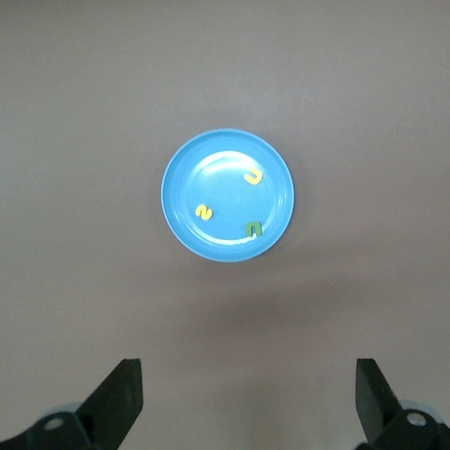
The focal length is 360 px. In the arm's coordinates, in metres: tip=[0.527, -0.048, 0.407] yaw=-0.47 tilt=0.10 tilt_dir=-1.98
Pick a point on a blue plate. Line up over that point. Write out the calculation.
Blue plate: pixel (224, 242)
Spot straight below the gripper: (264, 220)
Gap right in the picture ≈ -0.063 m
Gap up in the picture ≈ -0.033 m
Picture right, in the arm's axes = (cos(yaw), sin(yaw)) = (cos(-0.47), sin(-0.47)) = (0.892, -0.453)
Picture up, in the arm's axes = (-sin(yaw), cos(yaw)) = (0.453, 0.892)
Move = gap right · picture right + gap up · picture up = -0.063 · (0.892, -0.453) + (-0.033) · (0.453, 0.892) = (-0.071, -0.001) m
New position = tip + move = (0.527, -0.048) + (-0.071, -0.001) = (0.456, -0.049) m
Distance to move = √((-0.071)² + (-0.001)²) = 0.071 m
Already lined up (within 0.02 m)? 0.071 ≥ 0.02, so no
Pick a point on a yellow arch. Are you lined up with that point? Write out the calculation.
Yellow arch: pixel (252, 174)
Spot straight below the gripper: (264, 220)
Gap right in the picture ≈ -0.017 m
Gap up in the picture ≈ 0.070 m
Picture right, in the arm's axes = (cos(yaw), sin(yaw)) = (cos(-0.47), sin(-0.47)) = (0.892, -0.453)
Picture up, in the arm's axes = (-sin(yaw), cos(yaw)) = (0.453, 0.892)
Move = gap right · picture right + gap up · picture up = -0.017 · (0.892, -0.453) + 0.070 · (0.453, 0.892) = (0.017, 0.070) m
New position = tip + move = (0.527, -0.048) + (0.017, 0.070) = (0.544, 0.022) m
Distance to move = √(0.017² + 0.070²) = 0.072 m
Lined up (within 0.02 m)? 0.072 ≥ 0.02, so no
